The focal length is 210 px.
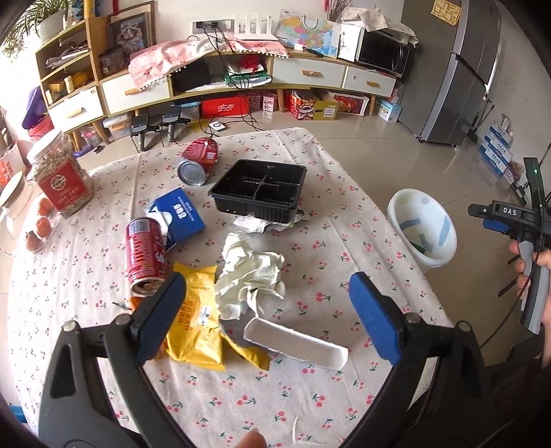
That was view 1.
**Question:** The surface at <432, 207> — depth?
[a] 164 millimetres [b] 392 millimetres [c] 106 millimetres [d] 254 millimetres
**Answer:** b

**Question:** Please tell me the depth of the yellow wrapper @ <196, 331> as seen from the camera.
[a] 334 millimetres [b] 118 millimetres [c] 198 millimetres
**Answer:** c

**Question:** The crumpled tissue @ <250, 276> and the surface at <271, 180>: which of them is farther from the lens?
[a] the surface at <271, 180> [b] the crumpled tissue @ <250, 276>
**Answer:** a

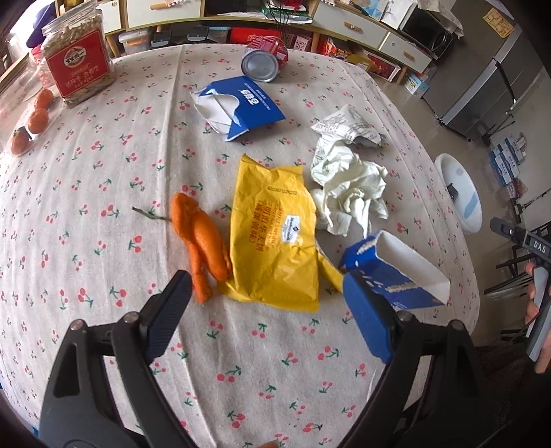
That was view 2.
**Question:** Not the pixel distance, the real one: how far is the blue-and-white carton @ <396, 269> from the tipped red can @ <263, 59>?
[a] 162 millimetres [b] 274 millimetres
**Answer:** b

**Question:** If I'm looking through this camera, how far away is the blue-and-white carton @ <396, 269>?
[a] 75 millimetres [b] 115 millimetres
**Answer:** b

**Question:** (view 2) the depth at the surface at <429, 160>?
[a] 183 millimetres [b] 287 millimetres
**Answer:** b

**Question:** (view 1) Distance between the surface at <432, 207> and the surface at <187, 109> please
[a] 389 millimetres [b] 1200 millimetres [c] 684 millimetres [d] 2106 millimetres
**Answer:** b

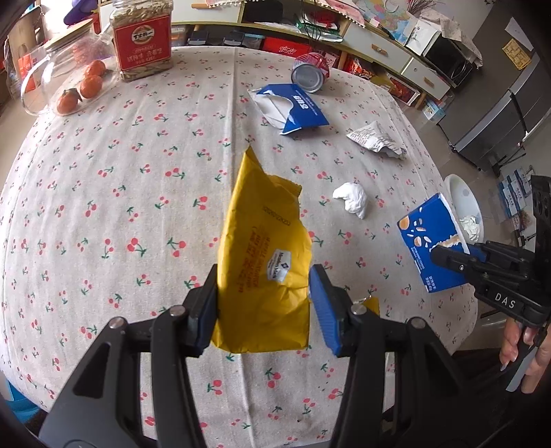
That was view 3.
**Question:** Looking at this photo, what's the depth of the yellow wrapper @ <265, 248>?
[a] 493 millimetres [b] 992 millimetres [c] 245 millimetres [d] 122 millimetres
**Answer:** d

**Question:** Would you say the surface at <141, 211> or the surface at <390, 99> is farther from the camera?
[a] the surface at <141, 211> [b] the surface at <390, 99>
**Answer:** b

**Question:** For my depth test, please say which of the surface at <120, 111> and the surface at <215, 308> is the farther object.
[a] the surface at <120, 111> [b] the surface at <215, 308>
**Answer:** a

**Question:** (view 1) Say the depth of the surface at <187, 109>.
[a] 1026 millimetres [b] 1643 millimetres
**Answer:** a

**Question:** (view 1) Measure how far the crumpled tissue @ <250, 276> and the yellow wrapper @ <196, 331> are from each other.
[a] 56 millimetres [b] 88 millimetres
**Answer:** b

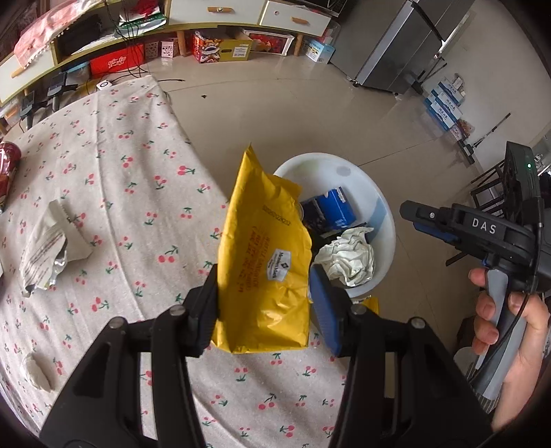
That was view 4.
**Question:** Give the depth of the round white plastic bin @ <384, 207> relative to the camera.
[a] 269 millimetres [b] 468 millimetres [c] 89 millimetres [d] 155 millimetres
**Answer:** a

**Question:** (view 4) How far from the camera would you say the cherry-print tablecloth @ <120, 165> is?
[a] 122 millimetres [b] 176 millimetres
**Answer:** b

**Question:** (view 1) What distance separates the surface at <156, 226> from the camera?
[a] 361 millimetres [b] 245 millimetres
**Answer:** b

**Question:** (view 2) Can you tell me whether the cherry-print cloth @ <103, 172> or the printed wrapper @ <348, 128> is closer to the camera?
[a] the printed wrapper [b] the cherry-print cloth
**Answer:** b

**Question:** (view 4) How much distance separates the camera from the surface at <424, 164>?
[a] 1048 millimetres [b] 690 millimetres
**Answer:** a

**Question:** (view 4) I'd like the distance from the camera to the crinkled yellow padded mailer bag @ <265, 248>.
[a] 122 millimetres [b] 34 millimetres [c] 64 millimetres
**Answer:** a

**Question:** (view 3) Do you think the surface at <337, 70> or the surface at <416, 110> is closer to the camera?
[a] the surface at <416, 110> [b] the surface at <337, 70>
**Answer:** b

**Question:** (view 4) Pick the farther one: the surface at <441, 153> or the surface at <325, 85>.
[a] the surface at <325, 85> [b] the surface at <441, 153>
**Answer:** b

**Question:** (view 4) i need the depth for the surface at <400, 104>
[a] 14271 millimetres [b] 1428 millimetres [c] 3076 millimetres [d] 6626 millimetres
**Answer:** b

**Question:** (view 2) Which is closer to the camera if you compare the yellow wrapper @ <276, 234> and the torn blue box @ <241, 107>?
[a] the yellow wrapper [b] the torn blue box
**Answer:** a

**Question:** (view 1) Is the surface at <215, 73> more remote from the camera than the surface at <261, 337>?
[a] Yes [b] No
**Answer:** a

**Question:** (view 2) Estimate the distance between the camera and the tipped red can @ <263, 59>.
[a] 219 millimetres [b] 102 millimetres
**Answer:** a

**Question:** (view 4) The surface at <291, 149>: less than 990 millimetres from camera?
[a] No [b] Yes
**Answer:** b

